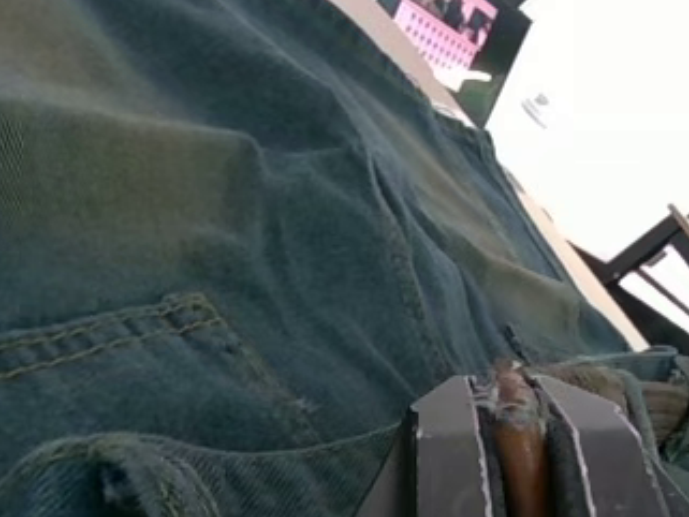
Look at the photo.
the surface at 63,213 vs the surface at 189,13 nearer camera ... the surface at 63,213
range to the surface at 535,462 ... 0.076 m
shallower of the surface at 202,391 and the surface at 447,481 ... the surface at 447,481
